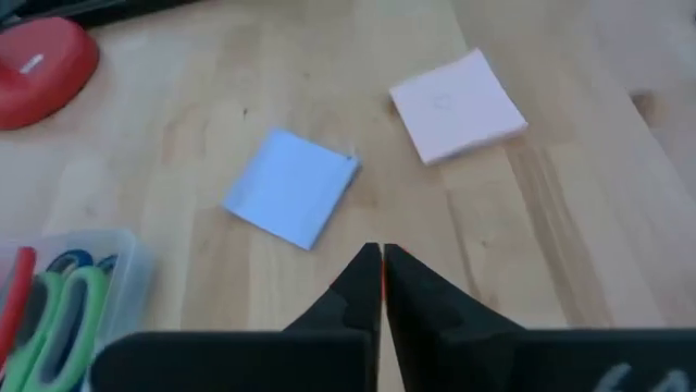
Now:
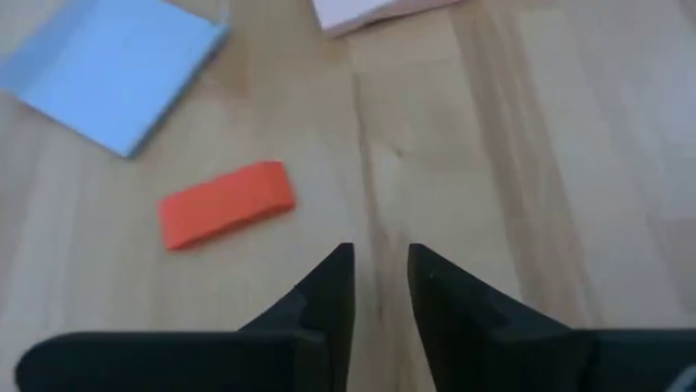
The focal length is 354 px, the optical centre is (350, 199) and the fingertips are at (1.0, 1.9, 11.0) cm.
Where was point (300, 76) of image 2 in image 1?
[412, 194]
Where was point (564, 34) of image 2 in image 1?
[583, 162]
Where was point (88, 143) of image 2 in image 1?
[282, 241]
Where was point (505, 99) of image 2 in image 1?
[547, 207]
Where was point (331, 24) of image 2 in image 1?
[429, 158]
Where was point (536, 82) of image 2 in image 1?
[567, 195]
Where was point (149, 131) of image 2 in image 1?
[320, 232]
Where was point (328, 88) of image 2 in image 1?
[431, 201]
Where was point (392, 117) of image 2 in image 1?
[475, 219]
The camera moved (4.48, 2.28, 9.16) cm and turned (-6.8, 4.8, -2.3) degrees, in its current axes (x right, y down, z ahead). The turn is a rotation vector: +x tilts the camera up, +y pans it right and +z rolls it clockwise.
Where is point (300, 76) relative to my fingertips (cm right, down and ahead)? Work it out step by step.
Match in image 1: (412, 194)
Lens distortion: small
Corrected for the turn = (412, 194) rotated by (6.8, -4.8, 2.3) degrees = (383, 154)
Shift in x = 383 − 300 = 83 px
Pixels from centre = 383 − 350 = 33 px
Depth = (focal length × move right − pixels from centre × move ahead) / shift = (354 × 4.48 − 33 × 9.16) / 83 = (1585.92 − 302.28) / 83 = 1283.64 / 83 = 15.5 cm
Right of the camera = (x − centre x) × depth / focal length = (300 − 350) × 15.5 / 354 = -2.2 cm
Down from the camera = (y − centre y) × depth / focal length = (76 − 199) × 15.5 / 354 = -5.4 cm
From the fingertips = (right, down, depth) − fingertips = (-2.2, -5.4, 15.5) − (1.0, 1.9, 11.0) = (-3.2, -7.3, 4.5) cm
If I closed now, would that point be between the fingertips? no
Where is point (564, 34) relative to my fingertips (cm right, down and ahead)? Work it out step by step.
Match in image 1: (583, 162)
Lens distortion: small
Corrected for the turn = (583, 162) rotated by (6.8, -4.8, 2.3) degrees = (548, 130)
Shift in y = 130 − 34 = 96 px
Pixels from centre = 130 − 199 = -69 px
Depth = (focal length × move down − pixels from centre × move ahead) / shift = (354 × 2.28 − (-69) × 9.16) / 96 = (807.12 − (-632.04)) / 96 = 1439.16 / 96 = 15.0 cm
Right of the camera ≈ 9.2 cm
Down from the camera ≈ -7.1 cm
From the fingertips = (right, down, depth) − fingertips = (9.2, -7.1, 15.0) − (1.0, 1.9, 11.0) = (8.2, -9.0, 4.0) cm
If I closed now, would that point be between the fingertips? no
